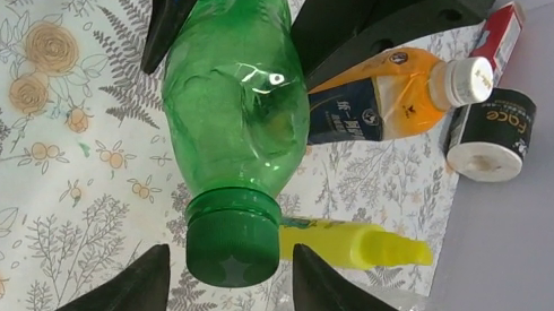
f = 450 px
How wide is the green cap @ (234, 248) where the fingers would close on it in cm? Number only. 2.9
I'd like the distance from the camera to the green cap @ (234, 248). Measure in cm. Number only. 13.3
